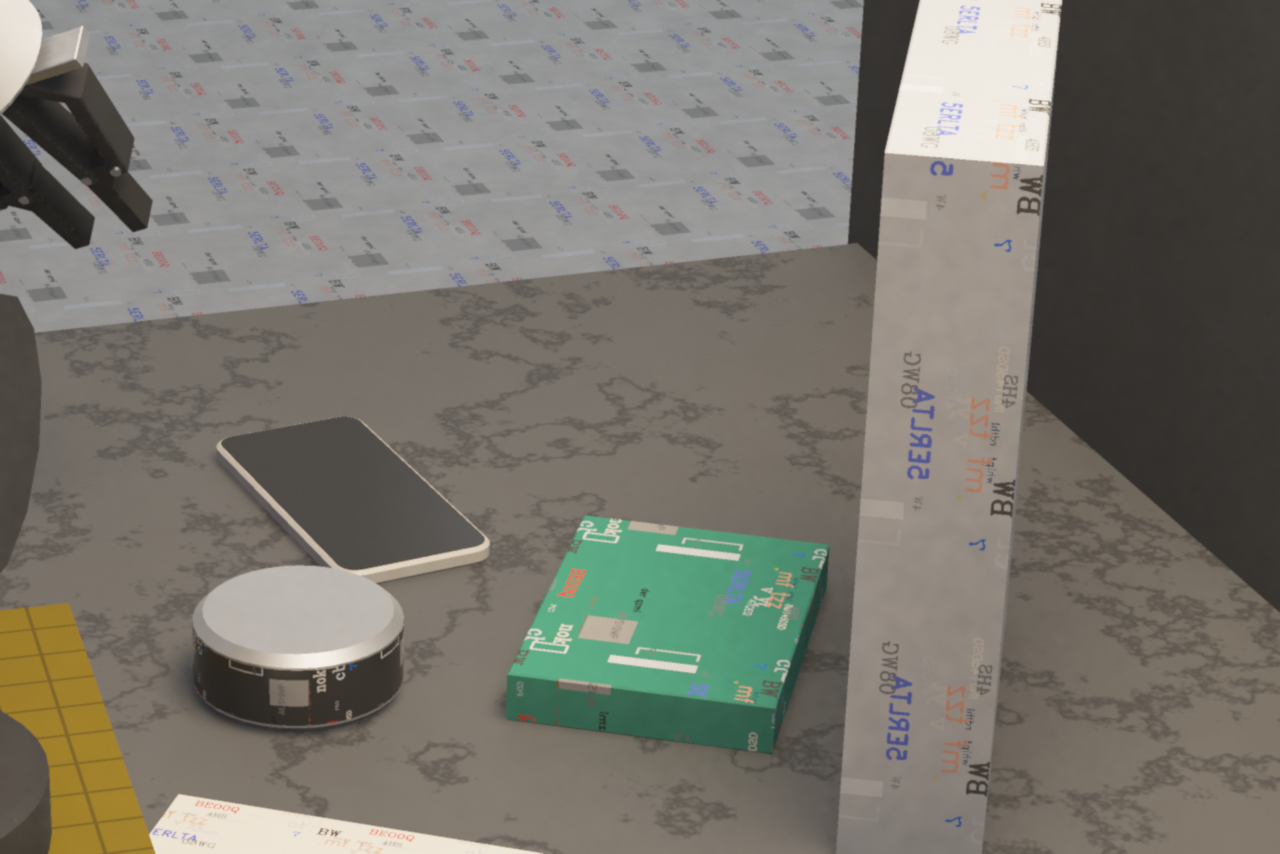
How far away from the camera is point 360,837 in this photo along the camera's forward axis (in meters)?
1.31

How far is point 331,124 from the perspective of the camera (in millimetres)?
4495

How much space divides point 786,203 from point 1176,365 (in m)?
2.74

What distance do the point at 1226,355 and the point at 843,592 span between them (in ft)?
0.65

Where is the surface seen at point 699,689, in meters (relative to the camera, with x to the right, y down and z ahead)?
(0.024, 0.104, 1.385)

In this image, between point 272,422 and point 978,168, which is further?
point 272,422

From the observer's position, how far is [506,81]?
15.333 ft

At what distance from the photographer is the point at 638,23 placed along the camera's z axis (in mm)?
4921

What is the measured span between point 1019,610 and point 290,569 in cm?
31.6

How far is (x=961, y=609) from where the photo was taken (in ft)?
4.15

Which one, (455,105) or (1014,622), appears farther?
(455,105)

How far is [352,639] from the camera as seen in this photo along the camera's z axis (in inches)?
54.50

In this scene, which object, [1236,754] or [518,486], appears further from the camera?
[518,486]

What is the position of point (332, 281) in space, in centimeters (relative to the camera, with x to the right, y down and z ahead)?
(-35.4, -16.8, 401.3)

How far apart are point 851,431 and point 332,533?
277 mm

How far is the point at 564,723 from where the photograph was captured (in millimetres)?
1396

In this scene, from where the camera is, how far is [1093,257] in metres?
1.64
